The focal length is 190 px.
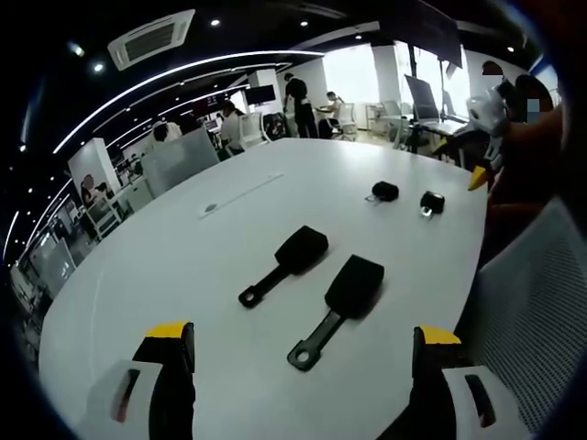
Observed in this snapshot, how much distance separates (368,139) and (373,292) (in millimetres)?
3696

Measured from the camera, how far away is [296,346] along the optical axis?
197 mm

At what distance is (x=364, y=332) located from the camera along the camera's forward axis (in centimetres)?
19.8

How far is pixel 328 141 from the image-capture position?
2.899 ft

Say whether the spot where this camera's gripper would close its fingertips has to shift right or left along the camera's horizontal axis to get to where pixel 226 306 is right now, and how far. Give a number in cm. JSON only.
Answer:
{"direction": "left", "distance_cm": 11.9}

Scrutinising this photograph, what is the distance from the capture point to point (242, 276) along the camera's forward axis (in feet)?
0.986

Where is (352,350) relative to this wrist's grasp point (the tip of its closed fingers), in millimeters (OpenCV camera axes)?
(51, 72, 69)

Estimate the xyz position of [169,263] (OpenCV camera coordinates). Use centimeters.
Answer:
(-30.3, 6.8, 36.1)

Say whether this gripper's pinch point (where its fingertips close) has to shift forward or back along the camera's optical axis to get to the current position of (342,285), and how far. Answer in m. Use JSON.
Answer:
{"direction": "forward", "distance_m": 0.109}

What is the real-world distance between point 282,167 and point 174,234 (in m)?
0.432

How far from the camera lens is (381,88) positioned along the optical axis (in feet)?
9.691

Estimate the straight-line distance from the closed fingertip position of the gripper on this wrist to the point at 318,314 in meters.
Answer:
0.122

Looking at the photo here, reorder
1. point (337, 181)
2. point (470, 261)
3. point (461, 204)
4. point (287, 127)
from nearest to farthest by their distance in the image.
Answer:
1. point (470, 261)
2. point (461, 204)
3. point (337, 181)
4. point (287, 127)

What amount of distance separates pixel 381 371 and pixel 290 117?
3.477m

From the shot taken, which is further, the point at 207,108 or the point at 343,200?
the point at 207,108

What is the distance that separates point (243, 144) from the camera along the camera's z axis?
2.205 m

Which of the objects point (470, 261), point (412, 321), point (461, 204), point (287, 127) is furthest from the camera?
point (287, 127)

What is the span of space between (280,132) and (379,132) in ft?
7.277

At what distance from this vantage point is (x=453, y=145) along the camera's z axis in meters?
0.271

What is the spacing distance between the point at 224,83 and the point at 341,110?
12.076ft

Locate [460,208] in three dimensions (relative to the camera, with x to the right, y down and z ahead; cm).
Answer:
(35.0, -5.5, 32.9)

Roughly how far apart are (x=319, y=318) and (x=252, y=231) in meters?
0.236

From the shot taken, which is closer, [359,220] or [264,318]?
[264,318]

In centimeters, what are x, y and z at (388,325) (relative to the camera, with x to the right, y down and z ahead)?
(10.0, 11.0, 19.7)

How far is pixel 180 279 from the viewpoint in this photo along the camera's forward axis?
12.52 inches

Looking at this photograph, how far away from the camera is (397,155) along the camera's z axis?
616 mm
